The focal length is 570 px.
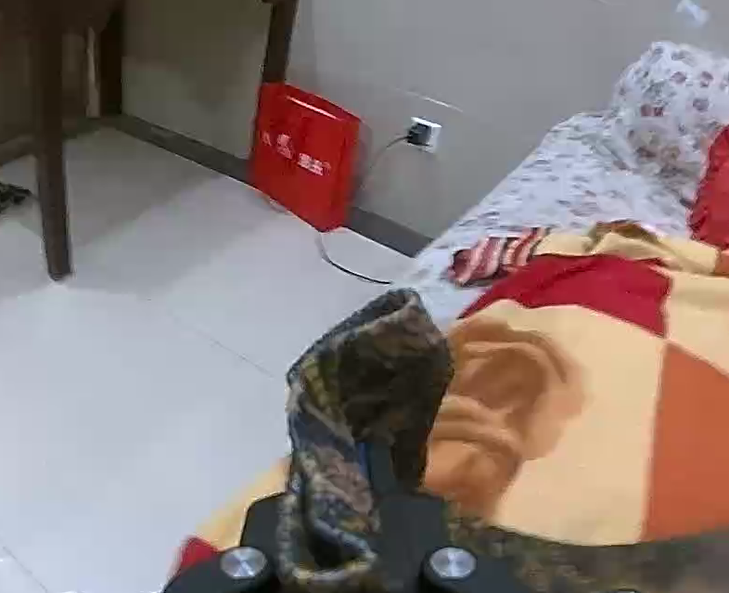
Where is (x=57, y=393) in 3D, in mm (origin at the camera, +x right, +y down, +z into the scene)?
(-583, 184, 960)

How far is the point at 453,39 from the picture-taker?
1326mm

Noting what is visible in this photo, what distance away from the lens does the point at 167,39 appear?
174.8 centimetres

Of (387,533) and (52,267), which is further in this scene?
(52,267)

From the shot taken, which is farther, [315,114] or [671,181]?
[315,114]

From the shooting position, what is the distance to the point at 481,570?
0.260 ft

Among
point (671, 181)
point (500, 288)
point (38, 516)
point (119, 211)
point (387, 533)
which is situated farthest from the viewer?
point (119, 211)

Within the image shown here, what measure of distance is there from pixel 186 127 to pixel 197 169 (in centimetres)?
22.8

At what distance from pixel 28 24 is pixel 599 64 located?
1.225 meters

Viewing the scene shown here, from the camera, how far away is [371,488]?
3.88 inches

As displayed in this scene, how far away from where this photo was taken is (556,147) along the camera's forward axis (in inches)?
37.31

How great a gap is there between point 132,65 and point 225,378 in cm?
143.4

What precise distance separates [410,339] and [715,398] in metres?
0.346

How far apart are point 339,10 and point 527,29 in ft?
1.744

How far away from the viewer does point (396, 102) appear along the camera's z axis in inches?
58.29

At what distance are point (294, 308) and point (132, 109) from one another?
1.259 m

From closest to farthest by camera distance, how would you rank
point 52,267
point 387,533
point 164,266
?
1. point 387,533
2. point 52,267
3. point 164,266

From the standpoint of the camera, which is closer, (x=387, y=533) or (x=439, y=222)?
(x=387, y=533)

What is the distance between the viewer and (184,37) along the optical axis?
1.708 metres

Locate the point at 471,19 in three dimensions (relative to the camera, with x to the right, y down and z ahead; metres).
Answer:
(0.273, -0.687, 1.279)

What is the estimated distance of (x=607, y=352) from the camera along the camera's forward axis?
37.8cm

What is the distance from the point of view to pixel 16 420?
88.8cm

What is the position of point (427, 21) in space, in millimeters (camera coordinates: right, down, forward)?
(168, -706, 1338)
